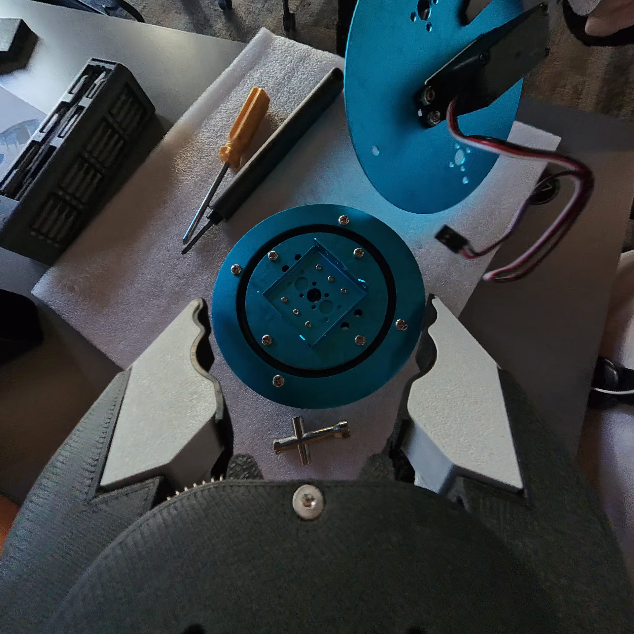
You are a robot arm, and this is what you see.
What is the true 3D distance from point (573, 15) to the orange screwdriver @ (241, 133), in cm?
23.5
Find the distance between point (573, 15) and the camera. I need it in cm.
17.3
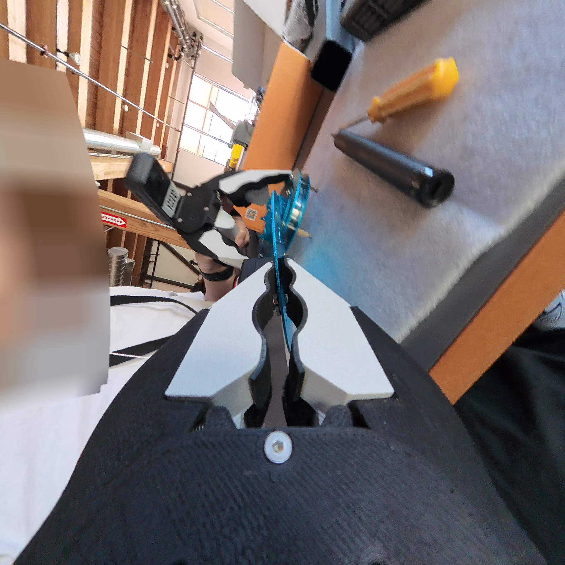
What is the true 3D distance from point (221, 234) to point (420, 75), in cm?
23.6
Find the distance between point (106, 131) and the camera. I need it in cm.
458.1
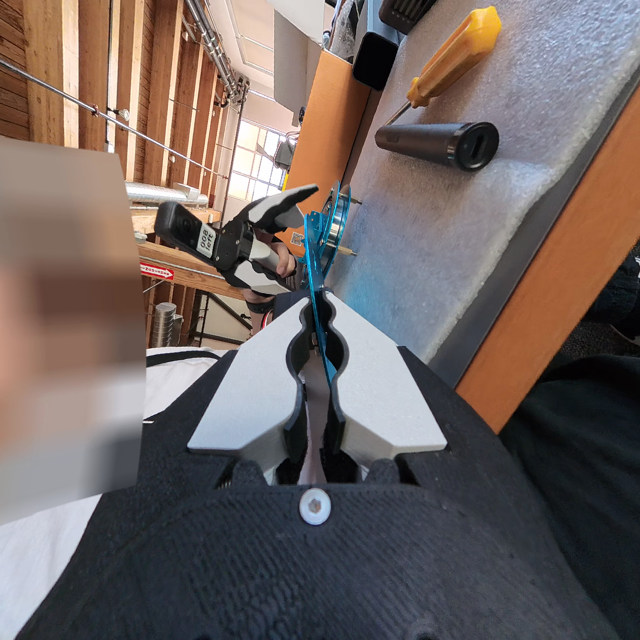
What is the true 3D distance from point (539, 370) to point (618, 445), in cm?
13.1
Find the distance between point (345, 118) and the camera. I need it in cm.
41.3
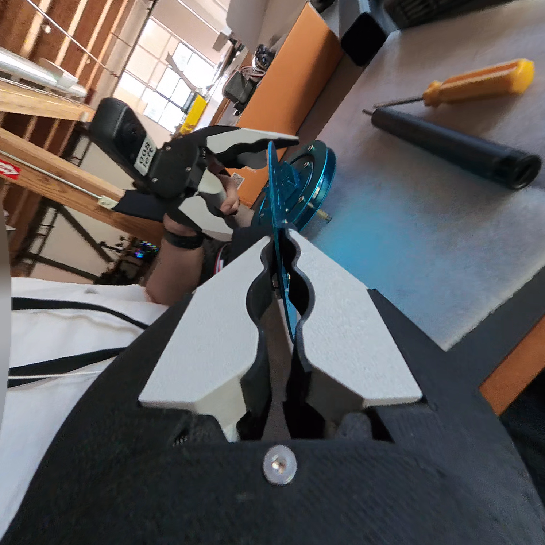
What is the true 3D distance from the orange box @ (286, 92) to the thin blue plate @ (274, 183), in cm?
36.9
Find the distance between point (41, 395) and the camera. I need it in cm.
26.0
